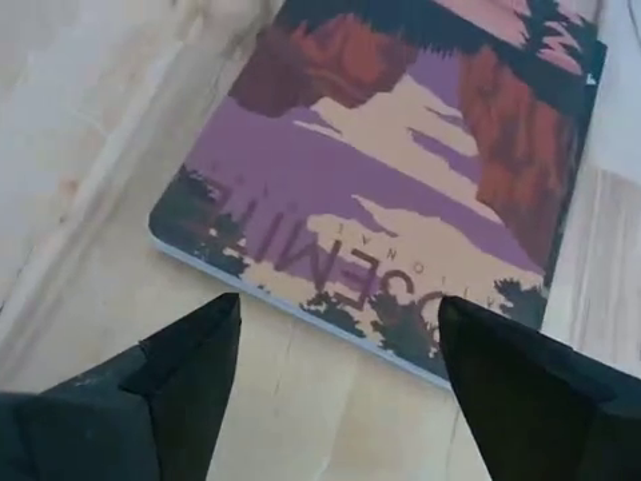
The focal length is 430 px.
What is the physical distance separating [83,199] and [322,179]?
0.321 feet

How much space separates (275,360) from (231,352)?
0.072 meters

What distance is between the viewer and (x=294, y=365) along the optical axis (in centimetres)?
16.7

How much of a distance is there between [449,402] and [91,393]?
14.9cm

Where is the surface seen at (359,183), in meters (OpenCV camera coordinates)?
(0.016, -0.024, 0.184)

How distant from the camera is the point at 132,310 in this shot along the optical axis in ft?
0.526

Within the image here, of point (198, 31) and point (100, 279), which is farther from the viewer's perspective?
point (198, 31)

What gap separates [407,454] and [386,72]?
0.167 meters

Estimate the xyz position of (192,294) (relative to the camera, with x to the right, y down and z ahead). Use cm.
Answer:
(-5.0, 2.1, 16.7)

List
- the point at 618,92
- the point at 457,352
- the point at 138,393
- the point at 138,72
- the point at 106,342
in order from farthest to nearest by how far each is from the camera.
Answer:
1. the point at 618,92
2. the point at 138,72
3. the point at 106,342
4. the point at 457,352
5. the point at 138,393

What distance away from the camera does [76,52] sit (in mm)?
191

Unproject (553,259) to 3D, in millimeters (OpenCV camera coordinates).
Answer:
(103, 9, 196)

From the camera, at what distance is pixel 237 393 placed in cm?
15.9

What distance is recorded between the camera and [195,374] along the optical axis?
7.8cm

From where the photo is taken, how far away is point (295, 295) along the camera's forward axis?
0.532 ft

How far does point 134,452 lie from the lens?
5.9 centimetres

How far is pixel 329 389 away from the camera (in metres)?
0.167

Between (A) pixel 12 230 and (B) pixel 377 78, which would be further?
(B) pixel 377 78

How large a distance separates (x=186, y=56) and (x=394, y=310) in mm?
151

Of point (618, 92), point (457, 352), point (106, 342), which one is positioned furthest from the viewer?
point (618, 92)

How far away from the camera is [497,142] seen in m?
0.209

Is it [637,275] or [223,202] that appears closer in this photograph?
[223,202]

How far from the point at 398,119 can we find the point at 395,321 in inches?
3.62
